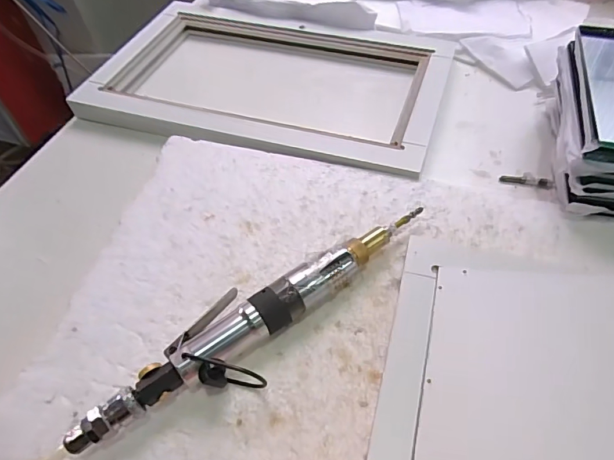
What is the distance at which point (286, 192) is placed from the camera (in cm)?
43.7

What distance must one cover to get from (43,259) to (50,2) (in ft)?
3.393

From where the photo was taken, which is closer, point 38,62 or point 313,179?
point 313,179

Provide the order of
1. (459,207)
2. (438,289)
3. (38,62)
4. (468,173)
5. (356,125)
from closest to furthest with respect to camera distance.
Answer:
1. (438,289)
2. (459,207)
3. (468,173)
4. (356,125)
5. (38,62)

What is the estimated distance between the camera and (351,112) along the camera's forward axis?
21.94 inches

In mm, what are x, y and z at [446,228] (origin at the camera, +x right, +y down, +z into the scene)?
(130, -1, 397)

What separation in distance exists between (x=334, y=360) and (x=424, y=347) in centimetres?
6.8

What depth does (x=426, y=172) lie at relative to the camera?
46.3 cm

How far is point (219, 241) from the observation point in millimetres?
403

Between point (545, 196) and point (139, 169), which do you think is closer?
point (545, 196)

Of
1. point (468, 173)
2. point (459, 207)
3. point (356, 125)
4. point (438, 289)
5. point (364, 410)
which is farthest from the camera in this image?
point (356, 125)

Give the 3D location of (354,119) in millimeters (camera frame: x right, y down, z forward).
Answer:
(61, -138, 548)

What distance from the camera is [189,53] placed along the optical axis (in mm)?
632

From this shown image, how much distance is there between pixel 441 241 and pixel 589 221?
0.149 metres

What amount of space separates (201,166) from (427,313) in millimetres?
279

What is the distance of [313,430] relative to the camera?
0.294 metres

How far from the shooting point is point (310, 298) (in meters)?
0.336

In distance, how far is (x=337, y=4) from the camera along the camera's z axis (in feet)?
2.004

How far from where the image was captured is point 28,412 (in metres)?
0.315

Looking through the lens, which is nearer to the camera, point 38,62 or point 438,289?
point 438,289

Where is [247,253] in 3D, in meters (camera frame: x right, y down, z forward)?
(-0.053, 0.021, 0.393)

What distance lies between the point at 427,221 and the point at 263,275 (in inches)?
6.33

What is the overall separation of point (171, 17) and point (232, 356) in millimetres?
537
